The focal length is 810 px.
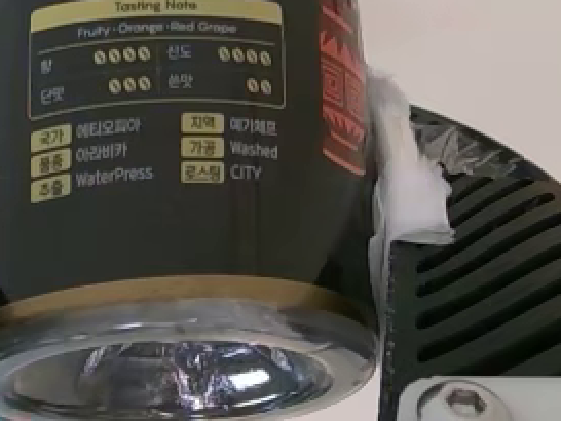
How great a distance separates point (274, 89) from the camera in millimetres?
96

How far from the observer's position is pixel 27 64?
3.74 inches

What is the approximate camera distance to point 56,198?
90 millimetres

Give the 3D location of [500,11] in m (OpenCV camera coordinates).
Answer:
(0.063, -0.058, 0.232)

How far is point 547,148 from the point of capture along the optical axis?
0.230 metres

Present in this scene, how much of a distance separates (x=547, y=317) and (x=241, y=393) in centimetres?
4.7

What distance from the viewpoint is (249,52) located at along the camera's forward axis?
0.096 meters

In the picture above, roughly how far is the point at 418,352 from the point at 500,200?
0.082 ft

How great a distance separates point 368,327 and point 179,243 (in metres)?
0.026

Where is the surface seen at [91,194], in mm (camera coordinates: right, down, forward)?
(-21, -2, 89)

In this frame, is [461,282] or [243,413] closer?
[461,282]

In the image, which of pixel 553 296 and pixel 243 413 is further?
pixel 243 413

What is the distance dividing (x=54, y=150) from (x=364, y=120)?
0.133 ft

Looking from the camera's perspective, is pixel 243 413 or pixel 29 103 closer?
pixel 29 103

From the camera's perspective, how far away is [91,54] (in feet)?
0.305

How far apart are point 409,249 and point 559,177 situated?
0.152 metres

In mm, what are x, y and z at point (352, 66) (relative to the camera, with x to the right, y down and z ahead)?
(9, -19, 107)

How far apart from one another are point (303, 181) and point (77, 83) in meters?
0.029

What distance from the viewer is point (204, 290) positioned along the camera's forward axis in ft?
0.287

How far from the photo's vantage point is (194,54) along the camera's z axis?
0.094 meters

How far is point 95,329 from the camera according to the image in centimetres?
8.7
